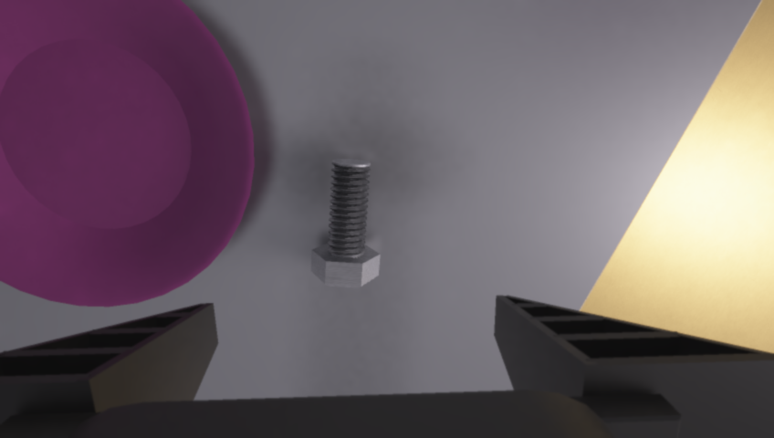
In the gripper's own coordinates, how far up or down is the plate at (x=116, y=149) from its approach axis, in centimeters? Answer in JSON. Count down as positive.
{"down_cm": -3.6}
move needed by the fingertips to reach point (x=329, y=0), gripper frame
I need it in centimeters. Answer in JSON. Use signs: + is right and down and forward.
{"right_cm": -1.6, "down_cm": -10.7, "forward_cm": 12.2}
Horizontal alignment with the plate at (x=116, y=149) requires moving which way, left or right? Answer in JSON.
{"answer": "left"}
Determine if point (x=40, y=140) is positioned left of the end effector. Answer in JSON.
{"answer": true}
